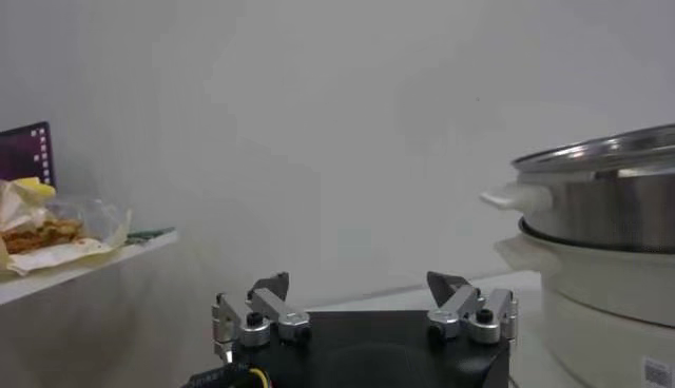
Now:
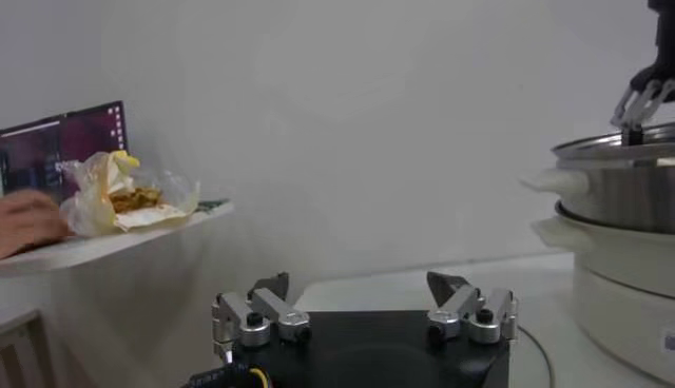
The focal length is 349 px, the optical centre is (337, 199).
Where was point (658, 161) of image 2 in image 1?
[620, 172]
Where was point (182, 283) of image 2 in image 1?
[124, 323]
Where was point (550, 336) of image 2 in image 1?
[521, 367]
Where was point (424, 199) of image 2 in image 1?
[385, 219]
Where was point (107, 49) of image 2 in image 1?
[30, 65]
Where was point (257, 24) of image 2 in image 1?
[201, 39]
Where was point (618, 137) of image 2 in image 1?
[577, 149]
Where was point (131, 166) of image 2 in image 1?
[43, 195]
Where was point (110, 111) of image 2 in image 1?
[33, 133]
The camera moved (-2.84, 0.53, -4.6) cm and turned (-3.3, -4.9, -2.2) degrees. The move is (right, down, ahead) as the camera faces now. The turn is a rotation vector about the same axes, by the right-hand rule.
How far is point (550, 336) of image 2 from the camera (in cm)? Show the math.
Same point in image 1: (521, 367)
Lens distortion: small
With the camera's turn undone = (521, 367) rotated by (3.3, 4.9, 2.2) degrees = (549, 358)
Parallax in y = 358 − 336 = 22 px
Pixels from centre = 358 − 199 = 159 px
Depth = (focal length × move down − pixels from centre × move ahead) / parallax = (349 × 0.53 − 159 × (-4.6)) / 22 = (184.97 − (-731.4)) / 22 = 916.37 / 22 = 41.7 cm
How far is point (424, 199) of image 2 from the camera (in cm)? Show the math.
Same point in image 1: (385, 219)
Lens distortion: small
With the camera's turn undone = (385, 219) rotated by (3.3, 4.9, 2.2) degrees = (415, 201)
Parallax in x = 415 − 424 = -9 px, too small to triangulate
Depth ≈ 70.2 cm
